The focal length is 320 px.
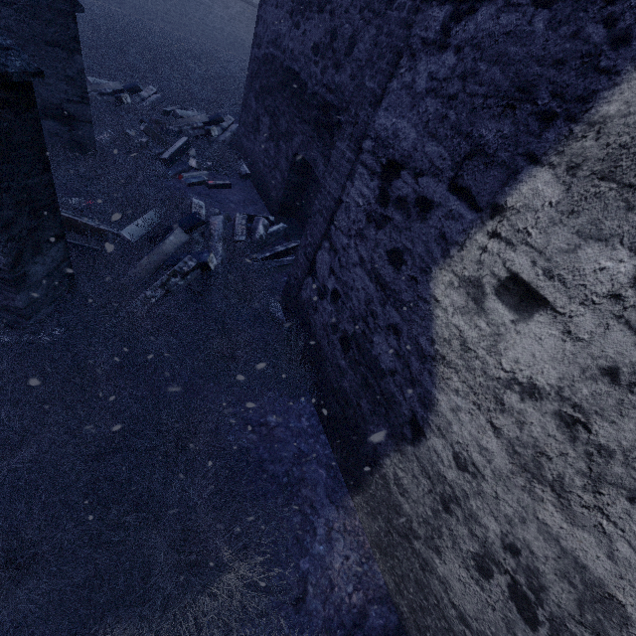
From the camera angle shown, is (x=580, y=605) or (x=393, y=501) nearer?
(x=580, y=605)

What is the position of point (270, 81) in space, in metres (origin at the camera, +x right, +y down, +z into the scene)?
(-0.91, -4.57, 6.16)

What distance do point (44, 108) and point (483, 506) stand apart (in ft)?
22.2

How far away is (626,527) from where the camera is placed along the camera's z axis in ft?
4.32

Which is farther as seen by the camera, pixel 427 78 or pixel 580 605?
pixel 427 78

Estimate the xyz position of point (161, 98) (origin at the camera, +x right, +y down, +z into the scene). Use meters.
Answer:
(-3.92, -5.49, 7.96)

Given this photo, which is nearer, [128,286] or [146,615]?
[146,615]

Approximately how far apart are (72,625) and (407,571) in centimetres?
218

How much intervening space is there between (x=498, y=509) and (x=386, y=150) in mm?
2550

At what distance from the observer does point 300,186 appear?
606 cm

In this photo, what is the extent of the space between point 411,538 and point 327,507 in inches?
32.4

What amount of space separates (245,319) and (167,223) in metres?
1.89

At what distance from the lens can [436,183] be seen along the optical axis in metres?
2.10

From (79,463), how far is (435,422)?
251cm

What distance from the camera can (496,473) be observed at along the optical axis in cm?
179

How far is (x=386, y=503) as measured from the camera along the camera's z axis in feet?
8.54

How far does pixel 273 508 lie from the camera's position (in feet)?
8.46

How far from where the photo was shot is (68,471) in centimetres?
218

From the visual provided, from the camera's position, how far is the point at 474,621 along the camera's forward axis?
1.93m

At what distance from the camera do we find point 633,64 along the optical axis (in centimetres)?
127

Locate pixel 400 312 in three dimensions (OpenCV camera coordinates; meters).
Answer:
(0.63, -0.04, 2.41)

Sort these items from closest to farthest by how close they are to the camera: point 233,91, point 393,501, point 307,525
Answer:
1. point 393,501
2. point 307,525
3. point 233,91

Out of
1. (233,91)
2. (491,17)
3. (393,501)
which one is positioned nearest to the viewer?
(491,17)
